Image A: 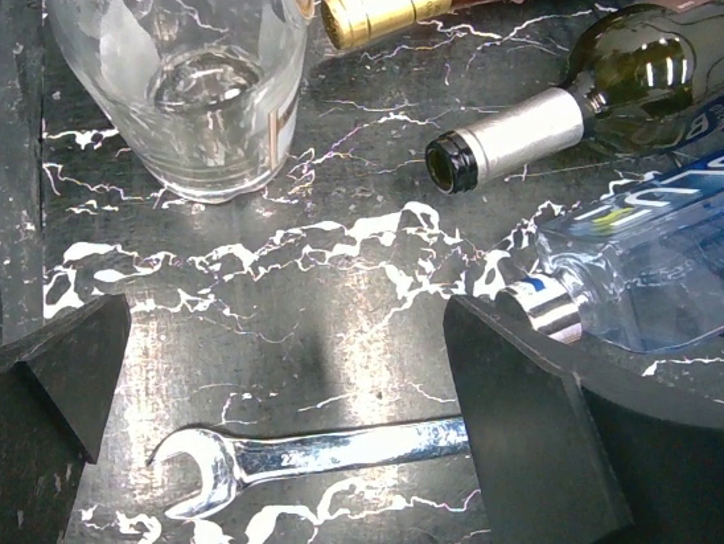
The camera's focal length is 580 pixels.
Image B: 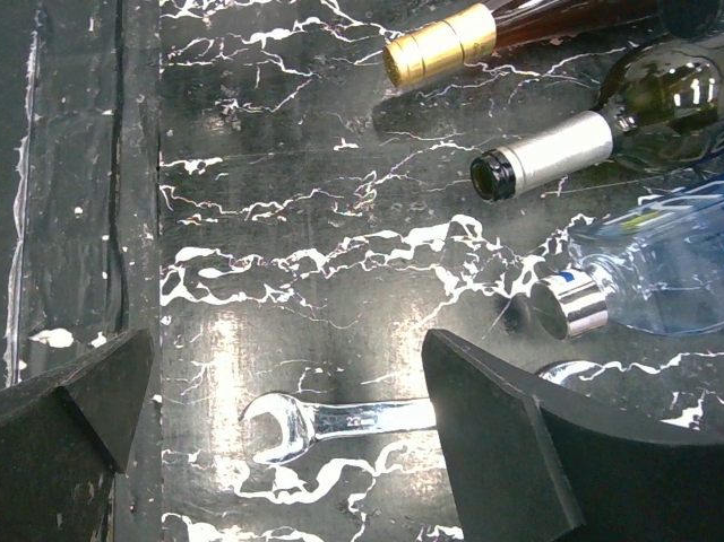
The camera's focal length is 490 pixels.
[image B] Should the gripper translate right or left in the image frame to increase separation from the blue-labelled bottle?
left

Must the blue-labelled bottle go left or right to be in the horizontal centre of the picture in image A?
left

